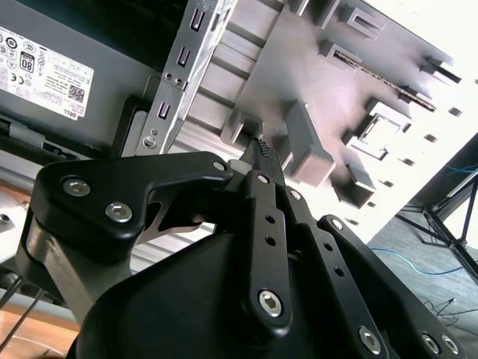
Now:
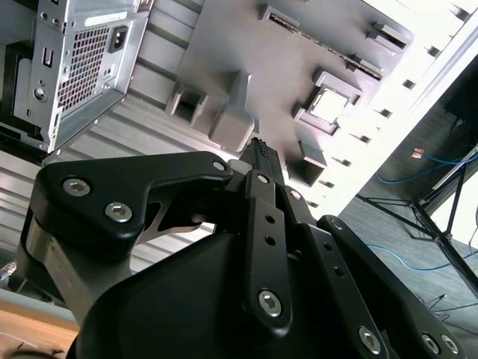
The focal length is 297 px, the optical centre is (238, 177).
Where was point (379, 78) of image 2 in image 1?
[433, 110]
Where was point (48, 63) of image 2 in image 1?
[163, 116]
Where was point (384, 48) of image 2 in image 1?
[439, 82]
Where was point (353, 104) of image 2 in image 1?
[404, 131]
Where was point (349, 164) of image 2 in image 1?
[391, 185]
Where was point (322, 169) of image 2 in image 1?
[371, 193]
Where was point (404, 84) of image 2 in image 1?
[450, 111]
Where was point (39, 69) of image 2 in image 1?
[154, 120]
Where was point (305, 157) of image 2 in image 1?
[356, 181]
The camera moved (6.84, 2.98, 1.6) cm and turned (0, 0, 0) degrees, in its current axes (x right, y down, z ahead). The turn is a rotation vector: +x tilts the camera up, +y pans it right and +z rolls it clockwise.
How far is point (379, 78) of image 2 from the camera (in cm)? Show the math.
Match in image 1: (433, 110)
Lens distortion: small
With the camera's turn undone = (433, 110) rotated by (0, 0, 0) degrees = (433, 110)
Disparity in x = 433 - 379 = 54 px
Pixels from centre = 433 - 238 = 195 px
Depth = (focal length * move right - pixels from centre * move ahead) / disparity = (297 * 6.84 - 195 * 1.6) / 54 = (2031.48 - 312) / 54 = 1719.48 / 54 = 31.8 cm
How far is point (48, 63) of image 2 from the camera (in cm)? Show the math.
Match in image 1: (163, 116)
Lens distortion: small
With the camera's turn undone = (163, 116) rotated by (0, 0, 0) degrees = (163, 116)
Disparity in x = 163 - 48 = 115 px
Pixels from centre = 163 - 238 = -75 px
Depth = (focal length * move right - pixels from centre * move ahead) / disparity = (297 * 6.84 - (-75) * 1.6) / 115 = (2031.48 - (-120)) / 115 = 2151.48 / 115 = 18.7 cm
